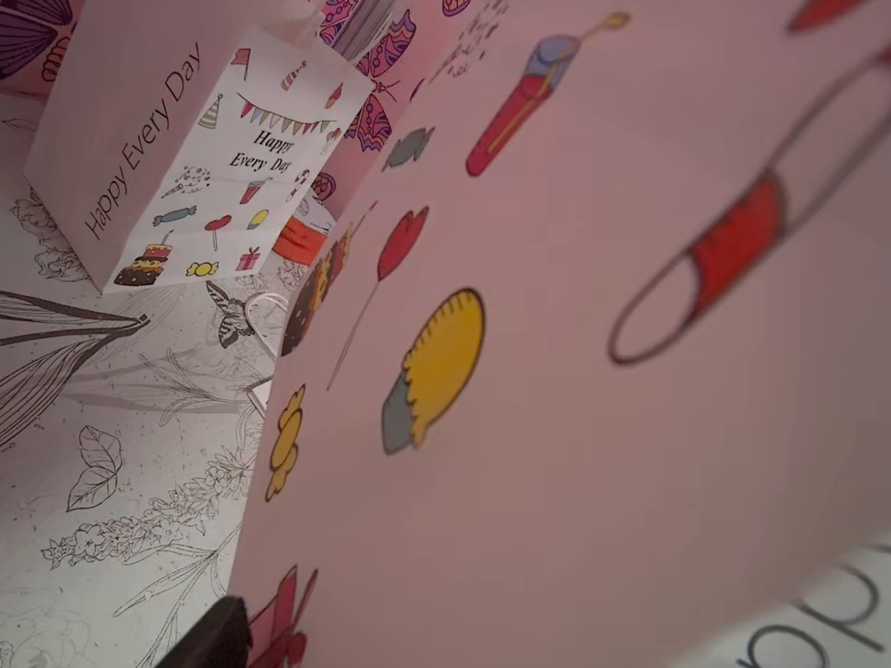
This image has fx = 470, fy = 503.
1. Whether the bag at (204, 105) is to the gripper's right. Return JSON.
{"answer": false}
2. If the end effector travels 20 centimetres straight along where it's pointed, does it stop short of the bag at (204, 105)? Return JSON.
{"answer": true}
